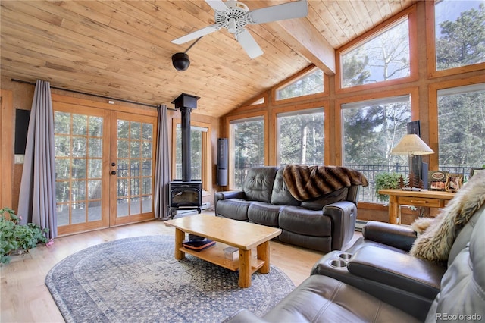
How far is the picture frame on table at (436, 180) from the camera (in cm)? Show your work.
Endpoints: (437, 170), (437, 190)
Actual size ≈ 25.8 cm
Apparent size = 190 − 170 = 20 px
Focal length ≈ 230 px
Distance from the camera = focal length × actual size / apparent size = 230 × 25.8 / 20 = 296.7 cm
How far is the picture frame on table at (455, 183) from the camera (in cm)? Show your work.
Endpoints: (454, 173), (454, 192)
Actual size ≈ 23.2 cm
Apparent size = 192 − 173 = 19 px
Distance from the camera = focal length × actual size / apparent size = 230 × 23.2 / 19 = 280.8 cm
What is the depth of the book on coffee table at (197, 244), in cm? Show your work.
Endpoints: (183, 246), (215, 242)
Actual size ≈ 35.7 cm
Apparent size = √((215 − 183)² + (246 − 242)²) = 32 px
Distance from the camera = focal length × actual size / apparent size = 230 × 35.7 / 32 = 256.6 cm
